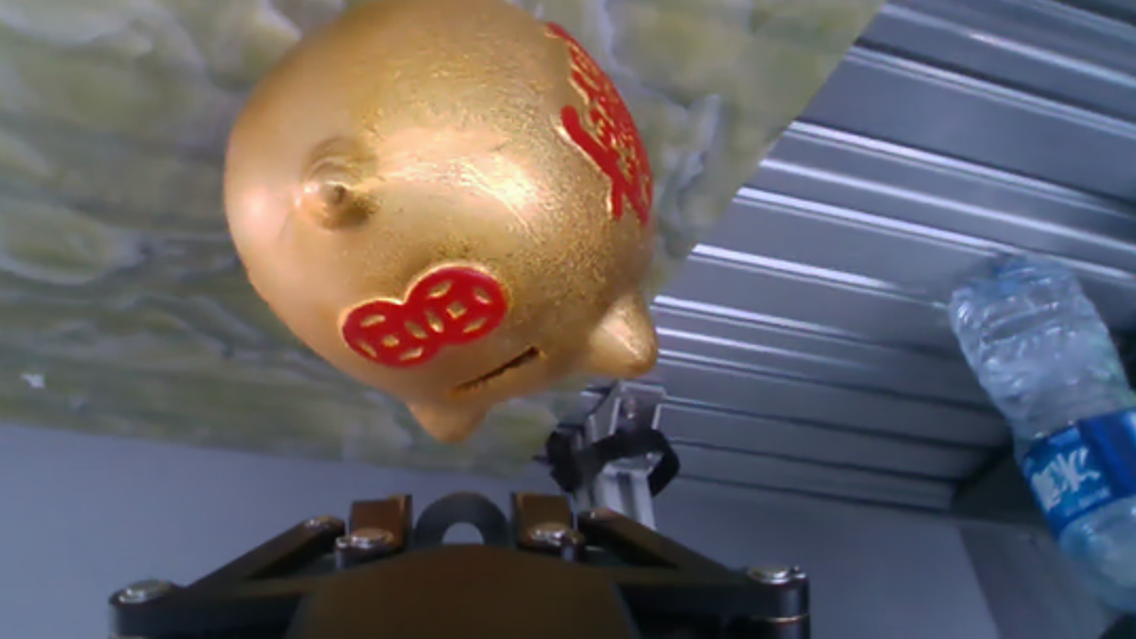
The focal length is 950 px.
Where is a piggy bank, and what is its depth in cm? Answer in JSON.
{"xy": [436, 185], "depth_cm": 25.3}
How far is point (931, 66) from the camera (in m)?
0.372
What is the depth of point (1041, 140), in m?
0.404
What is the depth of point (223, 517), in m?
0.635
